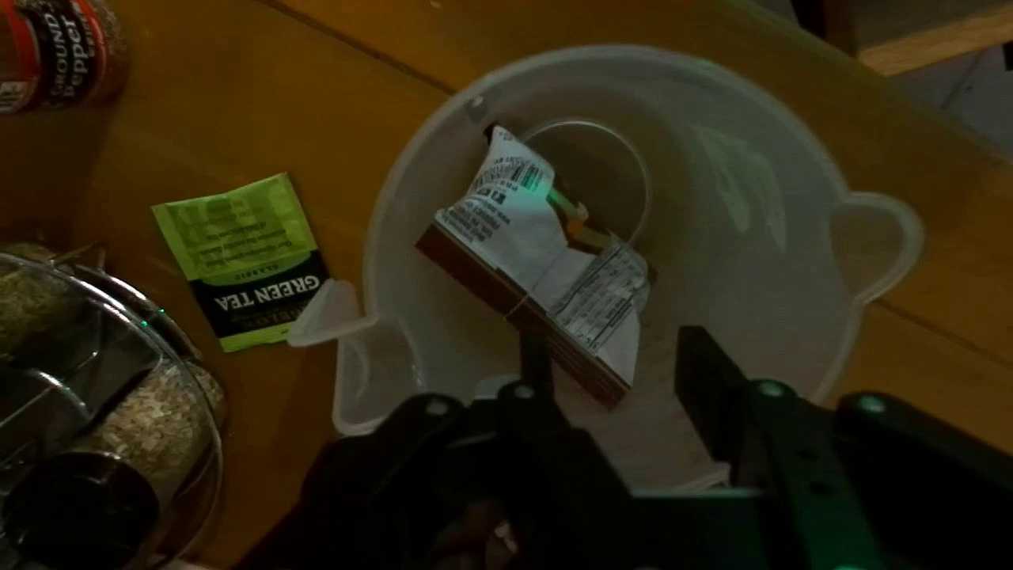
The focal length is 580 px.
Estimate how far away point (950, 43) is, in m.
0.342
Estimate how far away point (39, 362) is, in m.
0.256
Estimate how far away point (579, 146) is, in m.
0.254
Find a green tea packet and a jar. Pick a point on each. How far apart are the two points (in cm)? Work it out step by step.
Green tea packet: at (237, 234), depth ≈ 26.9 cm
Jar: at (65, 60), depth ≈ 20.8 cm
Offset in the image plane ≈ 6.6 cm
Depth offset = 26.9 - 20.8 = 6.1 cm
Straight-line distance = sqrt(offset in the image plane^2 + depth offset^2) = sqrt(6.6^2 + 6.1^2) = 9.0 cm
